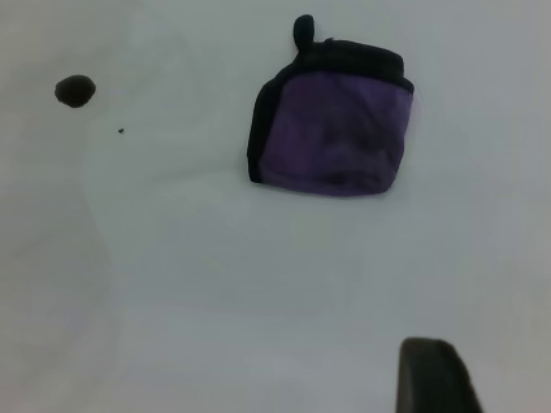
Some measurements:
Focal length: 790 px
- Compute the depth of the point at column 390, row 7 in camera coordinates.
- About 64.1 cm from the camera.
- Which is the more faraway one, the point at column 545, row 288 or the stain near column 74, row 91?
- My answer is the stain near column 74, row 91.
- Is the point at column 260, row 296 further back in the scene than the point at column 363, row 52? (Y/N)
- N
- Between the stain near column 74, row 91 and the point at column 140, row 261, how far is it?
- They're about 16.1 cm apart.
- Of the point at column 380, row 239 and the point at column 478, row 40, which one is farther from the camera?
- Farther: the point at column 478, row 40
